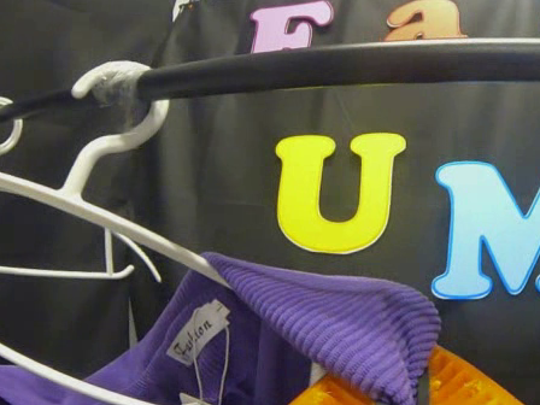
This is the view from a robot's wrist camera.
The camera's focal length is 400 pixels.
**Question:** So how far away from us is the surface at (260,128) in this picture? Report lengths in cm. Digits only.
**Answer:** 103.8

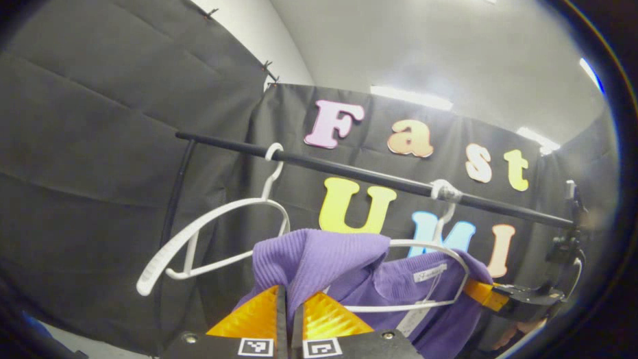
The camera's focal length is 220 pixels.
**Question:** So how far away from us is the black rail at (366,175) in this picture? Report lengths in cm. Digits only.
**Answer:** 30.4

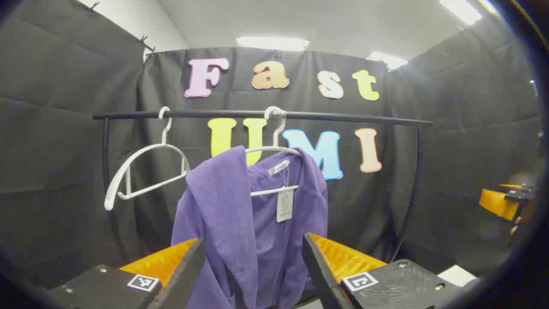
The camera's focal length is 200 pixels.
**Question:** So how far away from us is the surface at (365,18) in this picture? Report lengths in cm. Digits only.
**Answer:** 181.5

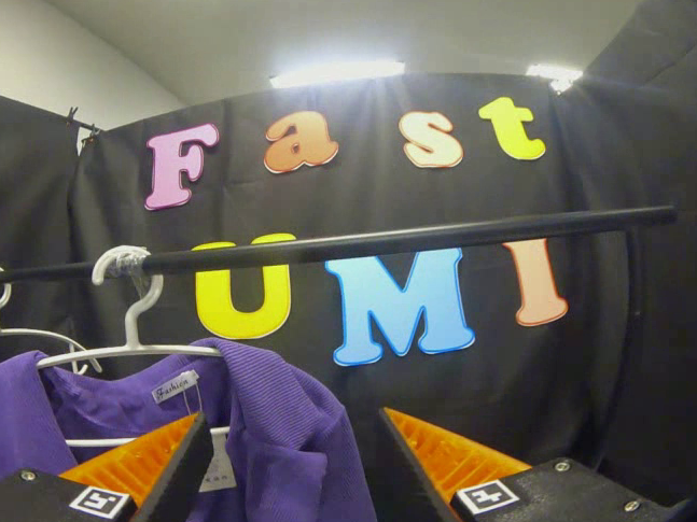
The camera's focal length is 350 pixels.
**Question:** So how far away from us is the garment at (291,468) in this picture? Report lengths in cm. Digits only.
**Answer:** 24.7

